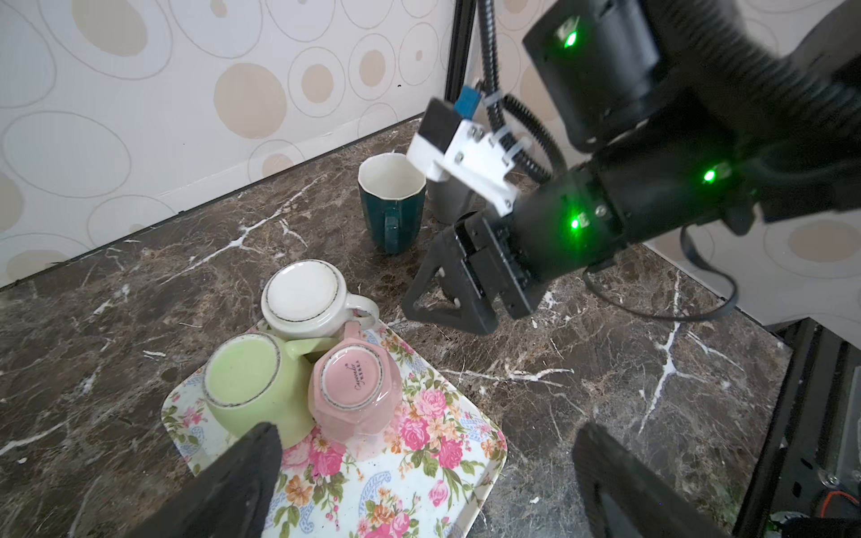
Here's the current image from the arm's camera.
The teal mug at (390, 178) measures 7.6cm across.
For the pink mug at (357, 389), the width is 7.3cm.
